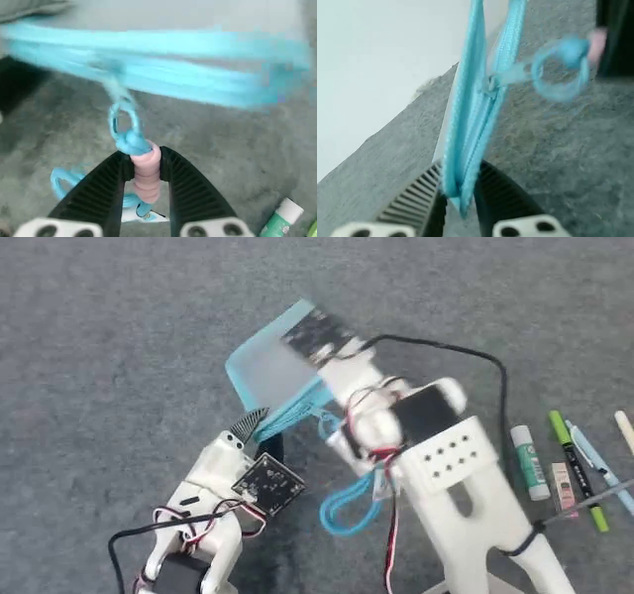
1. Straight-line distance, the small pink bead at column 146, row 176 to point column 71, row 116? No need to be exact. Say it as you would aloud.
fourteen centimetres
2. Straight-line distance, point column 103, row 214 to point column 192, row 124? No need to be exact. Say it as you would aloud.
seventeen centimetres
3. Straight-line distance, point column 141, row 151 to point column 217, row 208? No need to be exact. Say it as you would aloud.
five centimetres
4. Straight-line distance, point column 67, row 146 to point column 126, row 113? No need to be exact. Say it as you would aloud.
seven centimetres
